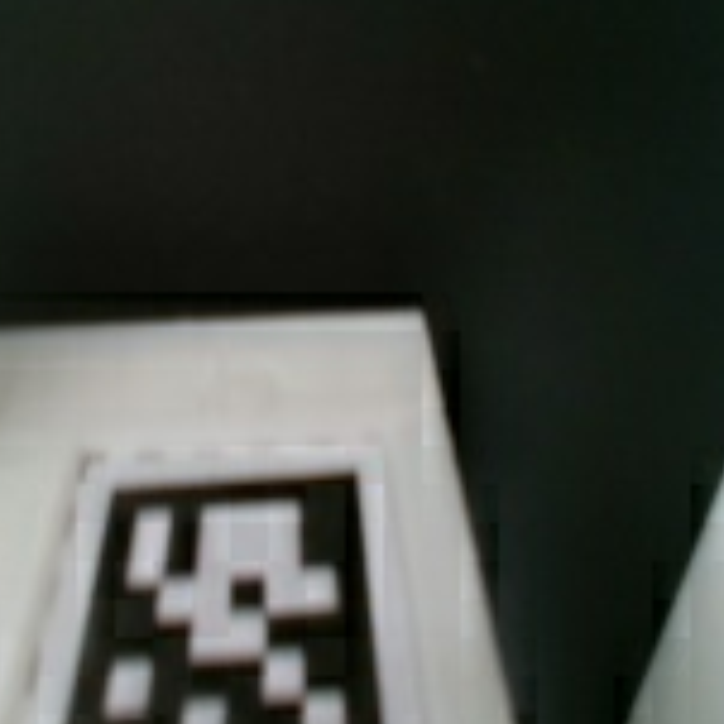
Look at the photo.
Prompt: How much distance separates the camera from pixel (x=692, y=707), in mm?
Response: 91 mm

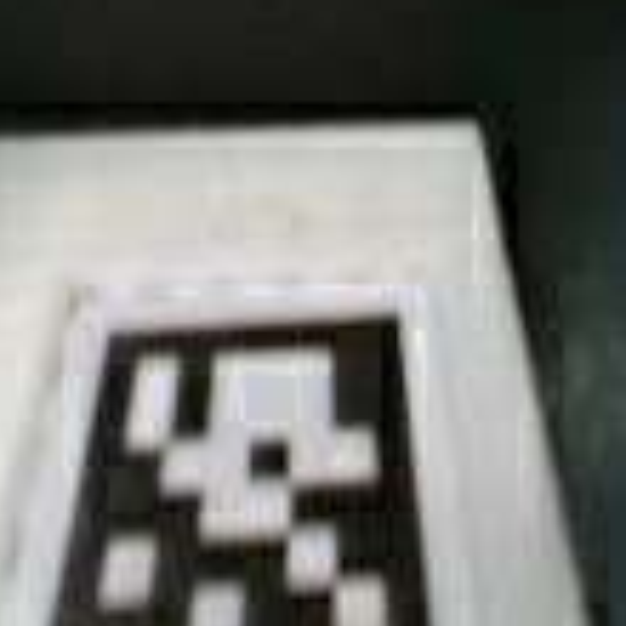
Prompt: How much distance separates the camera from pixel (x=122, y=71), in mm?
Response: 77 mm

